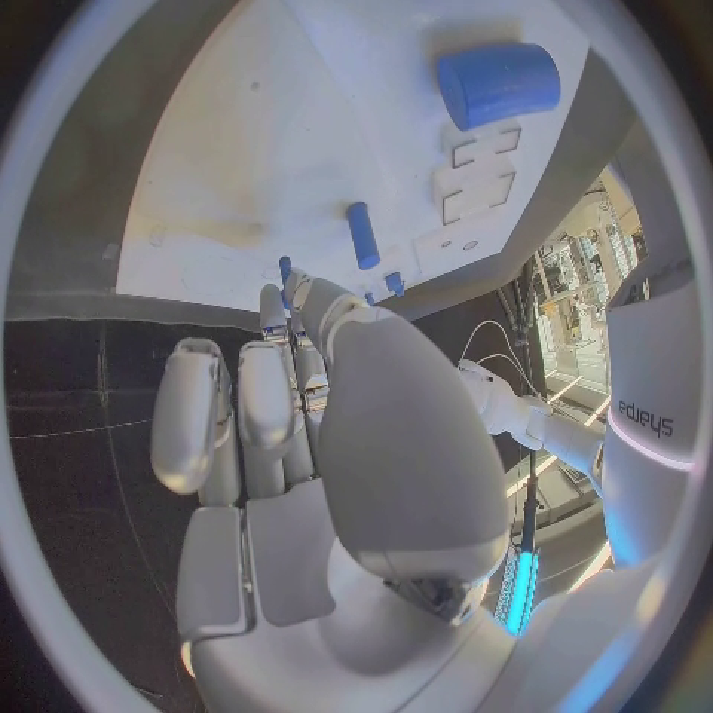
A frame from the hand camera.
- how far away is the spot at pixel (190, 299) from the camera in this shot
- The spot at pixel (190, 299) is at a depth of 18.9 centimetres.
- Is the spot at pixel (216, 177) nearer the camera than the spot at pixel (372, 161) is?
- Yes.
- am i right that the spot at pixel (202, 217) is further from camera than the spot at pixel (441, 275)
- No.
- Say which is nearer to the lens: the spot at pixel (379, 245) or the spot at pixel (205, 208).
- For the spot at pixel (379, 245) versus the spot at pixel (205, 208), closer to the camera is the spot at pixel (205, 208).
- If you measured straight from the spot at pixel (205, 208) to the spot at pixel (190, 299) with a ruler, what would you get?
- As the crow flies, the spot at pixel (205, 208) to the spot at pixel (190, 299) is 12.7 centimetres.
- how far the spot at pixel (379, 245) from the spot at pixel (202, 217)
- The spot at pixel (379, 245) and the spot at pixel (202, 217) are 17.4 centimetres apart.
